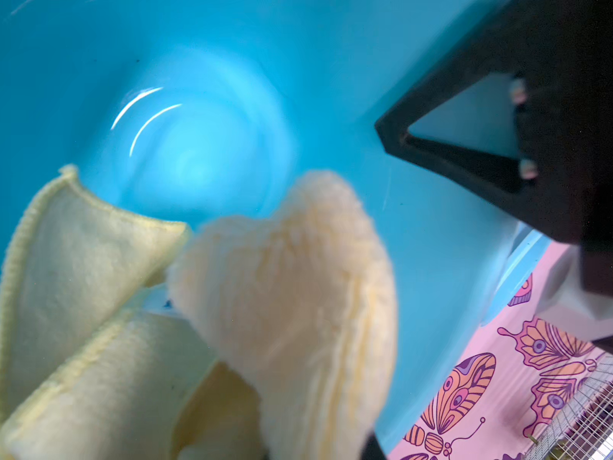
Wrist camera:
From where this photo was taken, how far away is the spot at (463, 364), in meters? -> It's about 0.529 m away.
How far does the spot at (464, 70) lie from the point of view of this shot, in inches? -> That's 2.8 in.
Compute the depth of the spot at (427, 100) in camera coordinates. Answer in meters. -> Its depth is about 0.088 m.
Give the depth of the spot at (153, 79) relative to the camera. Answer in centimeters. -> The depth is 16.2 cm.
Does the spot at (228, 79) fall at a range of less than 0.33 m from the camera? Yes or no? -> Yes.
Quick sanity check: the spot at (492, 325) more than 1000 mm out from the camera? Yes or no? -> No.
